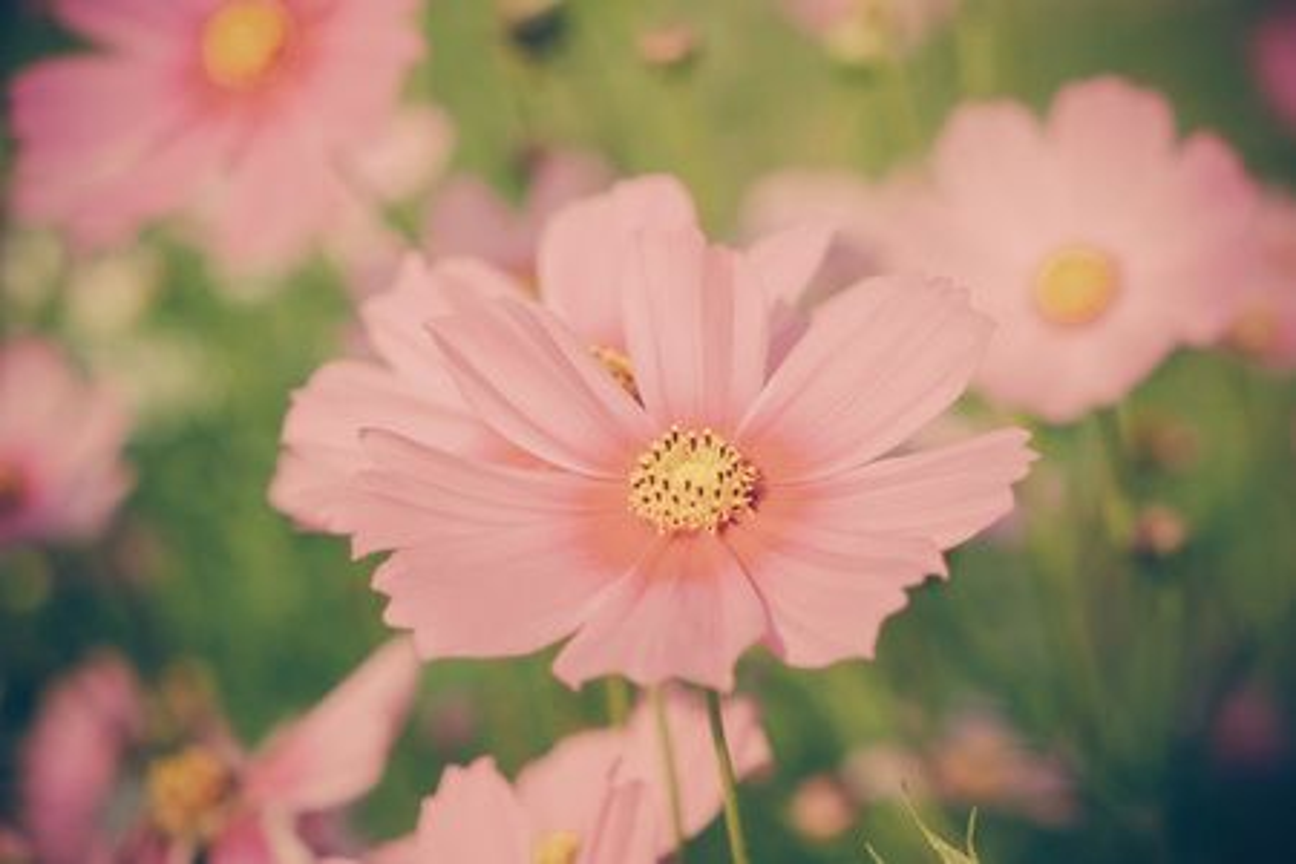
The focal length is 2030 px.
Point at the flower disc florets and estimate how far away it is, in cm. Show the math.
Pixel: (692, 482)
Edges: (632, 485), (756, 479)
Apparent size = √((756 − 632)² + (485 − 479)²) = 124 px
True size ≈ 1.4 cm
Depth = focal length × true size / apparent size = 2030 × 1.4 / 124 = 22.9 cm
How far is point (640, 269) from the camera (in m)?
0.225
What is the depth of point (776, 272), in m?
0.238
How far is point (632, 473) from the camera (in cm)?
23.6
